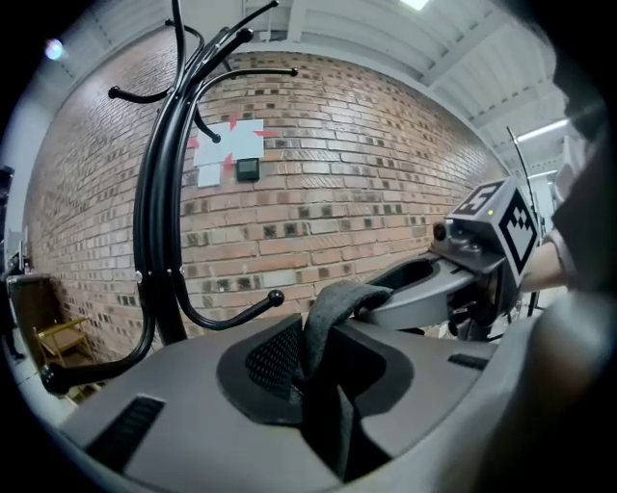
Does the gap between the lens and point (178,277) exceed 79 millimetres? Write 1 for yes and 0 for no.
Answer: 1
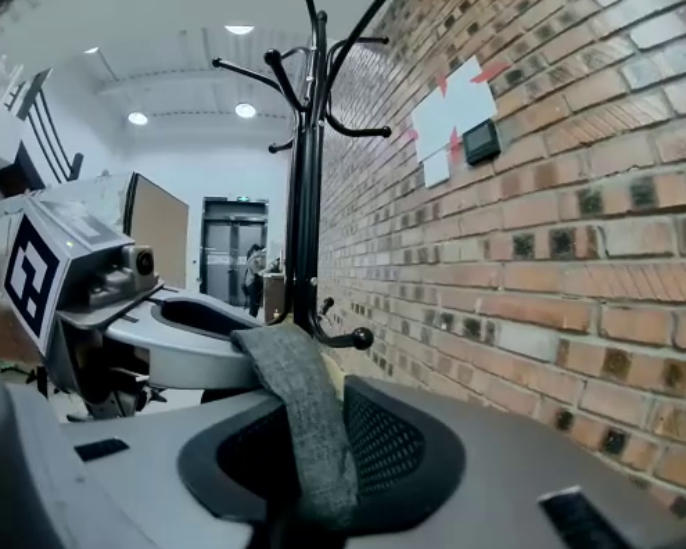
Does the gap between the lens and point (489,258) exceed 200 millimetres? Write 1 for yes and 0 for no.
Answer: 1
